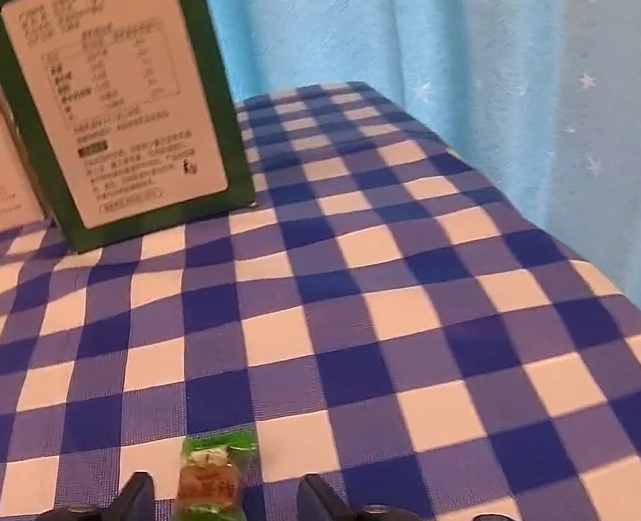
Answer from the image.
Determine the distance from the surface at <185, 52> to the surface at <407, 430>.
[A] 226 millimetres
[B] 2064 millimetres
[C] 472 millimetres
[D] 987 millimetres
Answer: A
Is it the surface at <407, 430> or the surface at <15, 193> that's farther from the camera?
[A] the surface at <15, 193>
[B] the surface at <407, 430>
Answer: A
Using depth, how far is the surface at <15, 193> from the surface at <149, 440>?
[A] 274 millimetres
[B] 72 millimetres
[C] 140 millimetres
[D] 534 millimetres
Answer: A
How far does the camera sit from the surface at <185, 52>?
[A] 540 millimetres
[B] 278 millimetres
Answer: B
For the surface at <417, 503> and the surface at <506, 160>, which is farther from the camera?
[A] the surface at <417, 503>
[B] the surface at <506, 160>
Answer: B
